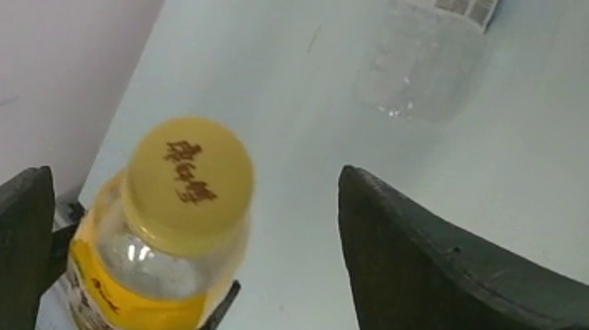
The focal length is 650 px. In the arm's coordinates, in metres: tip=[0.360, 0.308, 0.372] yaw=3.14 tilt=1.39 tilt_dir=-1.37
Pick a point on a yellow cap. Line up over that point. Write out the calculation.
Yellow cap: at (189, 176)
Where the gripper would land: (194, 180)
Error right in the image: about -0.001 m
Error up in the image: about 0.001 m
Image right, in the arm's axes = (cos(yaw), sin(yaw)) = (cos(3.14), sin(3.14)) = (-1.000, 0.002)
Image up, in the arm's axes = (-sin(yaw), cos(yaw)) = (-0.002, -1.000)
Move = error right * image right + error up * image up = -0.001 * (-1.000, 0.002) + 0.001 * (-0.002, -1.000) = (0.001, -0.001) m
Target = tip + move = (0.360, 0.308) + (0.001, -0.001) = (0.361, 0.307) m
Distance to move = sqrt(0.001^2 + (-0.001)^2) = 0.001 m
Lined up before the move (within 0.02 m)? 0.001 < 0.02, so yes
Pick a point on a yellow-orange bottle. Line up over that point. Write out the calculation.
Yellow-orange bottle: at (161, 239)
Where the gripper would land: (194, 180)
Error right in the image: about -0.008 m
Error up in the image: about -0.012 m
Image right, in the arm's axes = (cos(yaw), sin(yaw)) = (cos(3.14), sin(3.14)) = (-1.000, 0.002)
Image up, in the arm's axes = (-sin(yaw), cos(yaw)) = (-0.002, -1.000)
Move = error right * image right + error up * image up = -0.008 * (-1.000, 0.002) + (-0.012) * (-0.002, -1.000) = (0.008, 0.012) m
Target = tip + move = (0.360, 0.308) + (0.008, 0.012) = (0.368, 0.320) m
Distance to move = sqrt(0.008^2 + 0.012^2) = 0.014 m
Lined up before the move (within 0.02 m)? 0.014 < 0.02, so yes
